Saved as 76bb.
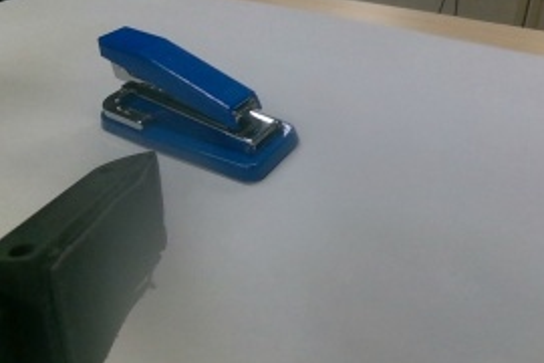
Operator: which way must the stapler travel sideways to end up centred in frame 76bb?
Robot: right
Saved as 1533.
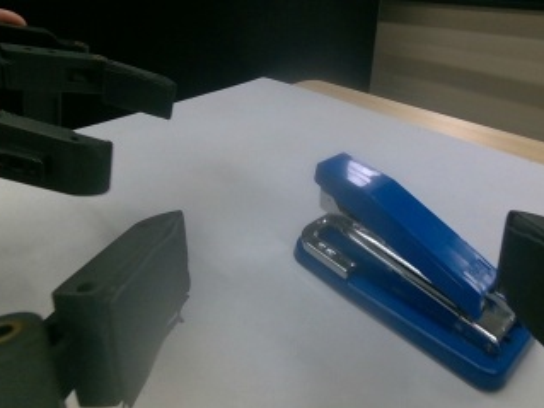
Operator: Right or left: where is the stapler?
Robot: right
